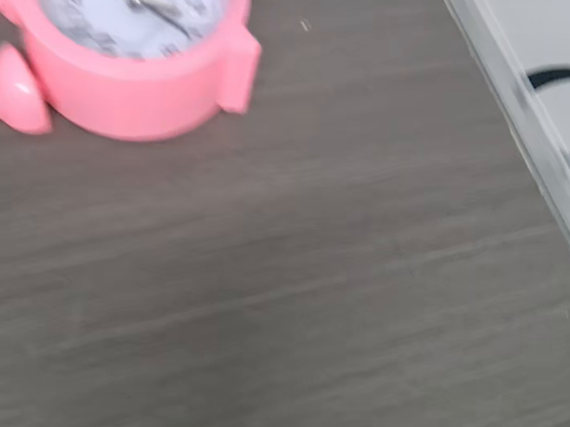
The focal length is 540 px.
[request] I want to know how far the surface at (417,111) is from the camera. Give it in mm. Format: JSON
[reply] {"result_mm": 314}
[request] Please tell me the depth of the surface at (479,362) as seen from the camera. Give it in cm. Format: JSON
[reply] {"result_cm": 25.1}
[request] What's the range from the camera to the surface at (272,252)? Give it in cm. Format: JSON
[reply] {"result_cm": 24.6}
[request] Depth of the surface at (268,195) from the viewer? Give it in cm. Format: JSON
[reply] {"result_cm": 26.0}
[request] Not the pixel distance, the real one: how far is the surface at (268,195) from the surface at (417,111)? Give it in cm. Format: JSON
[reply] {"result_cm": 10.8}
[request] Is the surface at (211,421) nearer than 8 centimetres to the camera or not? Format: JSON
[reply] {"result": false}
